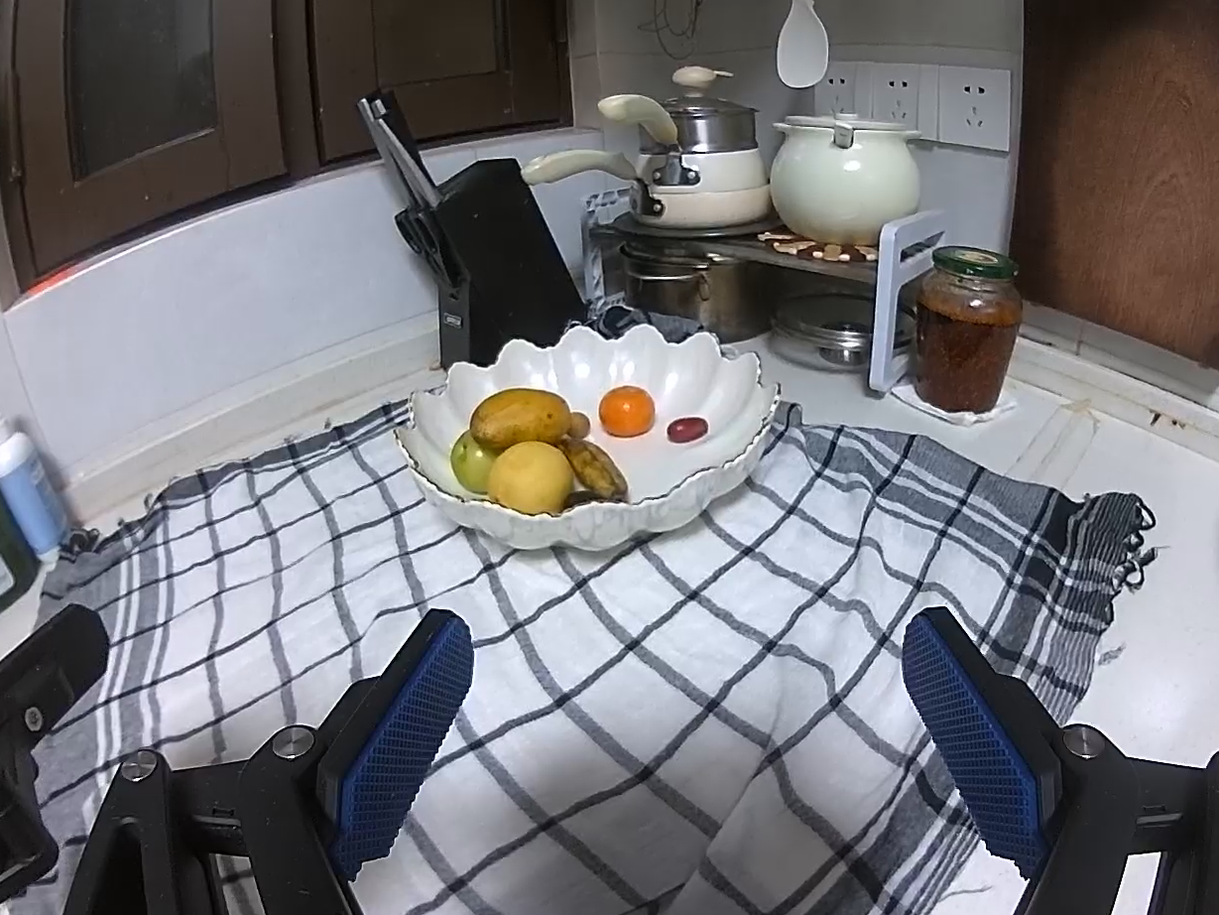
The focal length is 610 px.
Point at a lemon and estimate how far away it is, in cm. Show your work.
Location: (530, 476)
Edges: (493, 465), (572, 491)
Apparent size = sqrt((572 - 493)^2 + (491 - 465)^2) = 83 px
True size: about 5.5 cm
Depth = focal length * true size / apparent size = 610 * 5.5 / 83 = 40.4 cm
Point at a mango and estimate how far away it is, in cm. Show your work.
Location: (520, 417)
Edges: (469, 426), (569, 410)
Apparent size = sqrt((569 - 469)^2 + (426 - 410)^2) = 101 px
True size: about 7.2 cm
Depth = focal length * true size / apparent size = 610 * 7.2 / 101 = 43.5 cm
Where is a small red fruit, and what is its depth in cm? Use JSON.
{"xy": [685, 430], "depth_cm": 49.6}
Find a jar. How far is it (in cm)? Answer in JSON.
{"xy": [968, 327], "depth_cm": 49.4}
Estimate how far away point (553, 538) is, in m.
0.358
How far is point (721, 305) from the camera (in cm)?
67.7
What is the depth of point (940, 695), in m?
0.090
